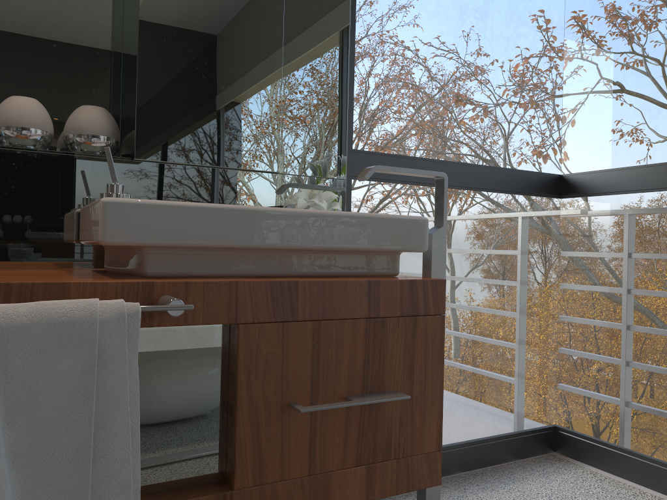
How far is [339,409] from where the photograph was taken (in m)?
1.21

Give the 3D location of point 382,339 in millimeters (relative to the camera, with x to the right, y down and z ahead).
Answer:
(106, 209, 1264)

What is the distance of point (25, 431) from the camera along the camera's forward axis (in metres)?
0.85

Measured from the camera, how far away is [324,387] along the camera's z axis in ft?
3.92

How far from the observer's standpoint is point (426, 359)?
132 cm

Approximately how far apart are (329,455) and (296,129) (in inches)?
35.8

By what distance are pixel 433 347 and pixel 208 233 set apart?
1.90 feet

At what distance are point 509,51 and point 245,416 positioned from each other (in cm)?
417

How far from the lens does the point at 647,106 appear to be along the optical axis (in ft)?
13.6

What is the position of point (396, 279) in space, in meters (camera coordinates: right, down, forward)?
(0.14, 0.08, 1.28)

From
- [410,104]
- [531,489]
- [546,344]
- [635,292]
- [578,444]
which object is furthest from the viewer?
[546,344]

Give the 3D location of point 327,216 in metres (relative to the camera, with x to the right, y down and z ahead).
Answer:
(-0.01, -0.06, 1.26)

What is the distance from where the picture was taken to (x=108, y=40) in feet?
5.33

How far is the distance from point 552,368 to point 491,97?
3412 cm

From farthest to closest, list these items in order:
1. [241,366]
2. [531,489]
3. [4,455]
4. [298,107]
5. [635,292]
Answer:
1. [635,292]
2. [531,489]
3. [298,107]
4. [241,366]
5. [4,455]

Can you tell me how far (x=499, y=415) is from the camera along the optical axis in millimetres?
6771

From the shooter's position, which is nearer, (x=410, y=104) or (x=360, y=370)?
(x=360, y=370)

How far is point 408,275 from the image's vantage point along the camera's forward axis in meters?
7.45

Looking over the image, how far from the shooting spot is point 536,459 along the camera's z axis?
7.08ft

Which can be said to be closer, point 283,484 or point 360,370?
point 283,484

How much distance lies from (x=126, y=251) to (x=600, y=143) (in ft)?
13.9

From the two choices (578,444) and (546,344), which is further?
(546,344)

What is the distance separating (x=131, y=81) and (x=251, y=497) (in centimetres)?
106
